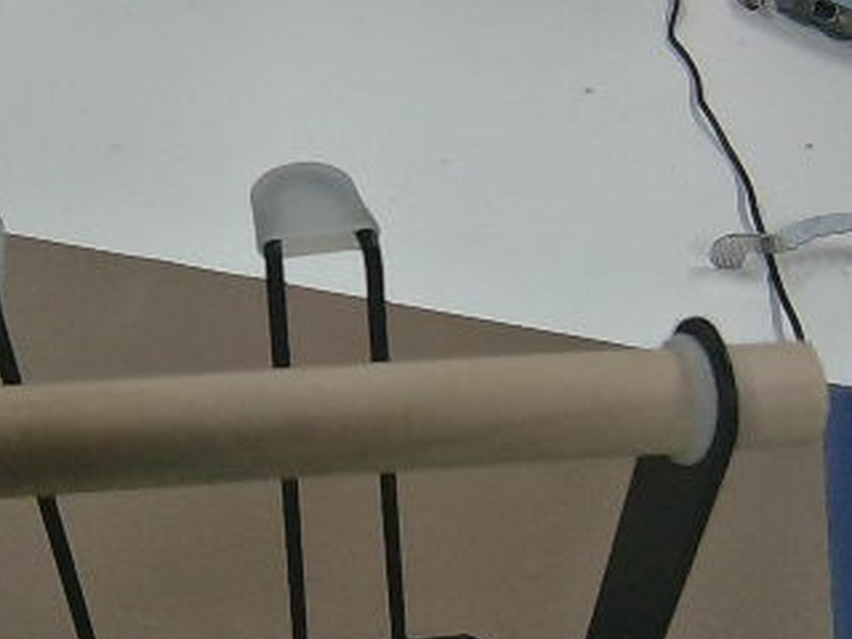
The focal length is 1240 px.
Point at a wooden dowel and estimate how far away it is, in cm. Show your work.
Position in the image: (139, 432)
Opposite edges: (69, 384), (77, 490)
Apparent size = sqrt((77 - 69)^2 + (490 - 384)^2) = 106 px
Real size: about 1.3 cm
Distance from the camera = focal length * real size / apparent size = 1240 * 1.3 / 106 = 15.2 cm
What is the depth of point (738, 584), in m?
0.35
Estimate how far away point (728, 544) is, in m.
0.36
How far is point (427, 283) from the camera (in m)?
0.59
